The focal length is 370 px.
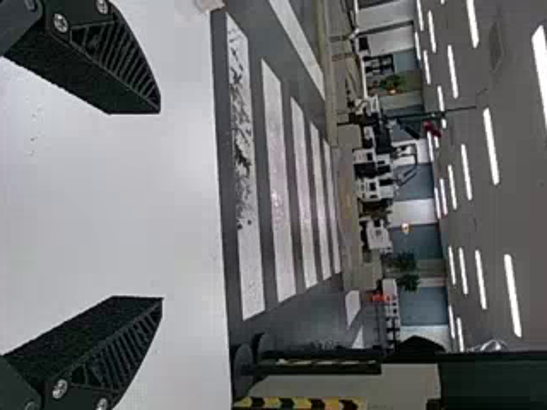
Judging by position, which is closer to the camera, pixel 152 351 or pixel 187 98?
pixel 152 351

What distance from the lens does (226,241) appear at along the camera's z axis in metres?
2.424

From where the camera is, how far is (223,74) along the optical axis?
2629mm

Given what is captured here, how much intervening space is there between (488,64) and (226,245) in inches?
214.43

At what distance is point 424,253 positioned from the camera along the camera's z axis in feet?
39.915

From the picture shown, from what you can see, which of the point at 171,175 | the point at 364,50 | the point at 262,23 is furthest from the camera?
the point at 364,50

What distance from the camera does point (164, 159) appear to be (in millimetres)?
580

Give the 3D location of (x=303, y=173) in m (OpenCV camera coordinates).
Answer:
(0.368, -0.386, 4.528)

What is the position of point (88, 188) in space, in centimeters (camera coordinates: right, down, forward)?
(-21.0, -1.8, 43.4)

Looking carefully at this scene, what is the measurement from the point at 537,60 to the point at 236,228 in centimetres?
363.3

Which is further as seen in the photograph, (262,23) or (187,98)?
(262,23)

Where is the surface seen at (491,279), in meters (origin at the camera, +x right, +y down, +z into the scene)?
(4.184, 1.433, 6.862)

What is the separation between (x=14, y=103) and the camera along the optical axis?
14.28 inches

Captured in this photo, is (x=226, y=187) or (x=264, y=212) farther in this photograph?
(x=264, y=212)

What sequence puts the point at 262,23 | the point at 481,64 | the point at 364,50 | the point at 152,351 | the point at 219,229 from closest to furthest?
the point at 152,351 → the point at 219,229 → the point at 262,23 → the point at 481,64 → the point at 364,50

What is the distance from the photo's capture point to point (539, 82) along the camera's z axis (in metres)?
3.838

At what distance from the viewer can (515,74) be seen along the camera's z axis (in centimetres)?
451.1

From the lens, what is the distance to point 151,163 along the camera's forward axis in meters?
0.545

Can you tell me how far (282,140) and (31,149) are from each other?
11.535 feet

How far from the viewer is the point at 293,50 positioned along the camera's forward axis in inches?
182.94

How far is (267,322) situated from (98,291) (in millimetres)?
2664

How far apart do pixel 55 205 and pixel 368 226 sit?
9042mm

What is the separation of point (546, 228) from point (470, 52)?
12.953 ft
